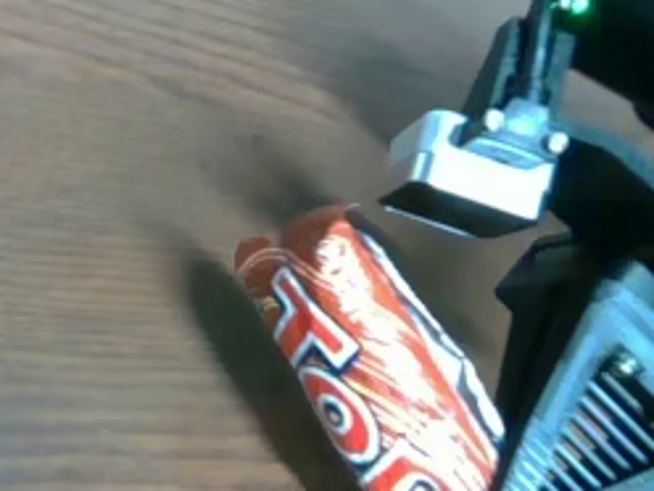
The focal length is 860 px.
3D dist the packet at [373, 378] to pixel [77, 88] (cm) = 17.8
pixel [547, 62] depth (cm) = 27.1
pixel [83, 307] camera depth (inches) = 11.2
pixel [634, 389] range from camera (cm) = 24.8
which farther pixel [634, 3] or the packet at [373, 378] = pixel [634, 3]
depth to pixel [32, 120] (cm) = 31.6
